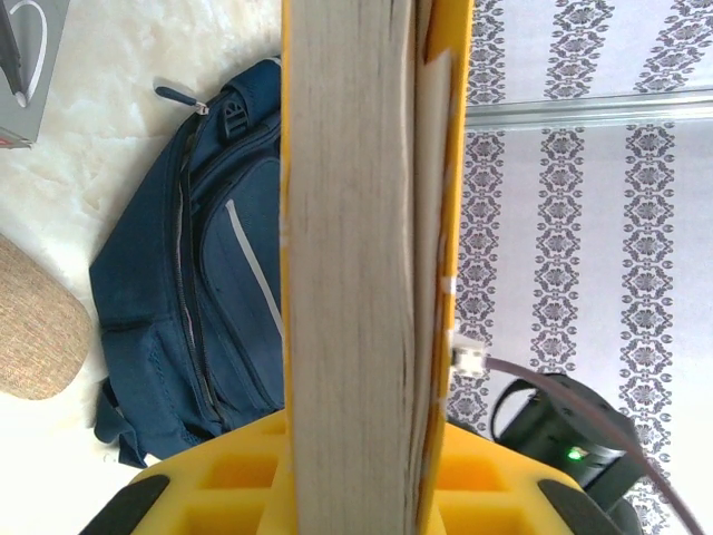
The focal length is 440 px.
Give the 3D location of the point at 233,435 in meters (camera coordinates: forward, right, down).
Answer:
(0.076, -0.020, 0.029)

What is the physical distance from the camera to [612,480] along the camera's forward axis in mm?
257

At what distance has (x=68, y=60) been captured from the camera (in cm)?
27.3

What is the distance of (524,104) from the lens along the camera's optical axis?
0.789 metres

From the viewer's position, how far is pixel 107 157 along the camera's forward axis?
304 millimetres

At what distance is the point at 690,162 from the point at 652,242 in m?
0.145

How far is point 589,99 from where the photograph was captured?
2.462ft

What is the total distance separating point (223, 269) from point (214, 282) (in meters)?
0.016

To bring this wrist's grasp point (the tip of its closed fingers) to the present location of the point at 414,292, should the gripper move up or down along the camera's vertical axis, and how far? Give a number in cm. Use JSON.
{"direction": "up", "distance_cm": 3.2}

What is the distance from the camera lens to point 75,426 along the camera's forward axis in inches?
11.42

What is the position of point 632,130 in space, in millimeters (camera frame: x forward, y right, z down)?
(745, 487, -241)

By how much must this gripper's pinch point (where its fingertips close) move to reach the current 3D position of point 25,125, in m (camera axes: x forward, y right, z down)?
(0.126, -0.165, -0.108)

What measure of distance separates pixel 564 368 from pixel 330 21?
78.7 cm

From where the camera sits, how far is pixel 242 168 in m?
0.376

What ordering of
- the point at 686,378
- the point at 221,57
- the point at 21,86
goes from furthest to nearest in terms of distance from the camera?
the point at 686,378, the point at 221,57, the point at 21,86

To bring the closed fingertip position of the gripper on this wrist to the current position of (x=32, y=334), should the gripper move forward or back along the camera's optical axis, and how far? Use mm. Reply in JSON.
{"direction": "forward", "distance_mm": 136}

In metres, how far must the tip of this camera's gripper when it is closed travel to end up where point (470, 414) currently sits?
0.733

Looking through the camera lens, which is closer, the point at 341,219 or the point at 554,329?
the point at 341,219

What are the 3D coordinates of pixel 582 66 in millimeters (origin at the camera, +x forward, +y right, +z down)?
(674, 362, -318)

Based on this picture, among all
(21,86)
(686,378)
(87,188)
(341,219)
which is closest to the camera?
(341,219)

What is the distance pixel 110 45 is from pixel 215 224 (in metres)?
0.141

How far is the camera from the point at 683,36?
23.28 inches

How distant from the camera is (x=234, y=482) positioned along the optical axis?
71 mm

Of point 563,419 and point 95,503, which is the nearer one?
point 563,419

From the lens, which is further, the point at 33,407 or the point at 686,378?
the point at 686,378

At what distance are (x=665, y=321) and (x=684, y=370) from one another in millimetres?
77

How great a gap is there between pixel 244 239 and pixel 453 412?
1.818 feet
